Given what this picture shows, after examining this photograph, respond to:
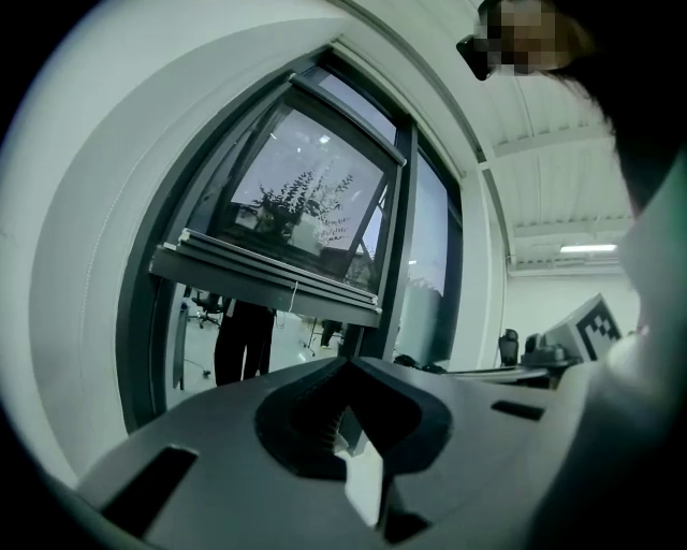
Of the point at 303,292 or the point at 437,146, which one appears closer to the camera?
the point at 303,292

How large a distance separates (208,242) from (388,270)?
0.612 metres

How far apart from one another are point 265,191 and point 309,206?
0.143 m

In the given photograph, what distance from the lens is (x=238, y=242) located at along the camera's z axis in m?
0.374

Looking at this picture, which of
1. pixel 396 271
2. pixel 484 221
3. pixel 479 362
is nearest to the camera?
pixel 396 271

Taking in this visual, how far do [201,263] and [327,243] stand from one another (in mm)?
366

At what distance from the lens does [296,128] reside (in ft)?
1.488

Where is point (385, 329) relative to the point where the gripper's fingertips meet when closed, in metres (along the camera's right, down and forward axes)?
(0.147, 0.155, 0.491)

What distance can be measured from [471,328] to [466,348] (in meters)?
0.152

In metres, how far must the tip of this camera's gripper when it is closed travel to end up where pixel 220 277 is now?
0.388

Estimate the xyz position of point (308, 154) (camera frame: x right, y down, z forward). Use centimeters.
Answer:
(-13.1, -42.9, 48.5)

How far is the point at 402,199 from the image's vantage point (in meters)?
0.724

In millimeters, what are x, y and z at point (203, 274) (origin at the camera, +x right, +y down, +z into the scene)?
(-336, -3, 310)

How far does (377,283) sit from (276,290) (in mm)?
383

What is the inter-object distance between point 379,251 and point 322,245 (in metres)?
0.250

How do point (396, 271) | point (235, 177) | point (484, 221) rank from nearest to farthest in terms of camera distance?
point (235, 177), point (396, 271), point (484, 221)

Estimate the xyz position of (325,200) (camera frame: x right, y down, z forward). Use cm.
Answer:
(-6.9, -26.0, 52.6)

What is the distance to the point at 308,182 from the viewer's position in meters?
0.489

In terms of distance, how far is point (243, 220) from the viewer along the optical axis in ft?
1.244

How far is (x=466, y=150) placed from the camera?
105.8cm

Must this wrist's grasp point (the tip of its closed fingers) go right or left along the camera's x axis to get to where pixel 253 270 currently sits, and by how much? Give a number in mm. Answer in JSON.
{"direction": "left", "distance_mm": 244}

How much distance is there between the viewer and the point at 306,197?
0.485 metres

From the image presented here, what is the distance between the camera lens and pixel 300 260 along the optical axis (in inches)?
18.61

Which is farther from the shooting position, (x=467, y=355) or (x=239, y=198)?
(x=467, y=355)

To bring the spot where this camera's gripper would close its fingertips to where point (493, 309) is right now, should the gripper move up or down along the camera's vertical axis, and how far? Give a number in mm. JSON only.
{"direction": "down", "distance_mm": 365}

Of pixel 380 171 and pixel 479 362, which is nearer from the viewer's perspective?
pixel 380 171

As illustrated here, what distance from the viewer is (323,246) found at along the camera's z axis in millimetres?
518
